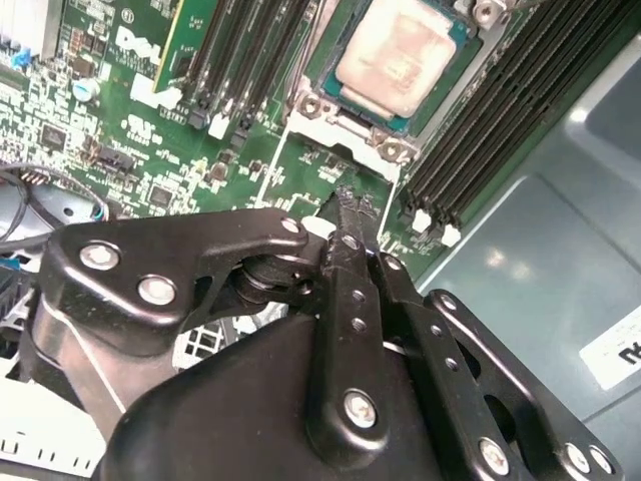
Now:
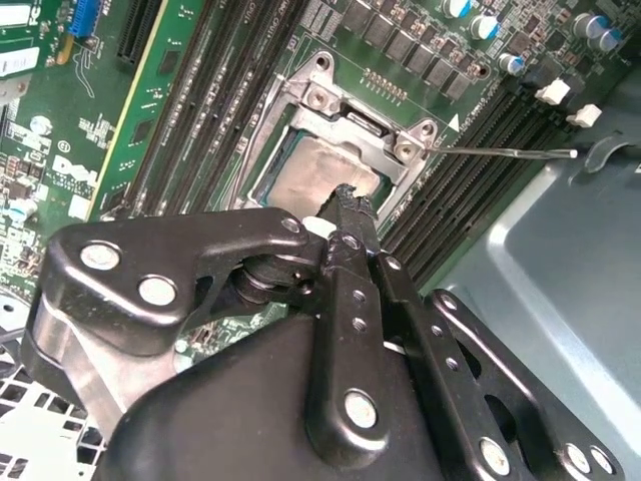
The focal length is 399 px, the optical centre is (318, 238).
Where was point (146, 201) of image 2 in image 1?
[210, 78]
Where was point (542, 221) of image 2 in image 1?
[634, 92]
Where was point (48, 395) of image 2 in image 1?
hidden
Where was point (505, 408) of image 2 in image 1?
on the gripper
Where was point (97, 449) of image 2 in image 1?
hidden
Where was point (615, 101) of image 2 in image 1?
out of view
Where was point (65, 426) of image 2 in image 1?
hidden
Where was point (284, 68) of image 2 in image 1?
out of view
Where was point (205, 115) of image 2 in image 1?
out of view
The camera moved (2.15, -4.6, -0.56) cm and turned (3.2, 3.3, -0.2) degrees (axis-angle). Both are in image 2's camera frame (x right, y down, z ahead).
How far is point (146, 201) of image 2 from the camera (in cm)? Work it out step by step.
Match in image 1: (210, 78)
Lens distortion: small
Corrected for the turn = (210, 78) rotated by (-3.2, -3.3, 0.2) degrees = (188, 100)
Shift in y = 100 - 201 = -101 px
Pixels from centre = 100 - 238 = -138 px
Depth = (focal length * move down - pixels from centre * move ahead) / shift = (399 * (-4.6) - (-138) * (-0.56)) / (-101) = (-1835.4 - 77.28) / (-101) = -1912.68 / (-101) = 18.9 cm
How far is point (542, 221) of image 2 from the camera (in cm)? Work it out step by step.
Match in image 1: (634, 92)
Lens distortion: small
Corrected for the turn = (634, 92) rotated by (-3.2, -3.3, 0.2) degrees = (593, 123)
Shift in y = 123 - 221 = -98 px
Pixels from centre = 123 - 238 = -115 px
Depth = (focal length * move down - pixels from centre * move ahead) / shift = (399 * (-4.6) - (-115) * (-0.56)) / (-98) = (-1835.4 - 64.4) / (-98) = -1899.8 / (-98) = 19.4 cm
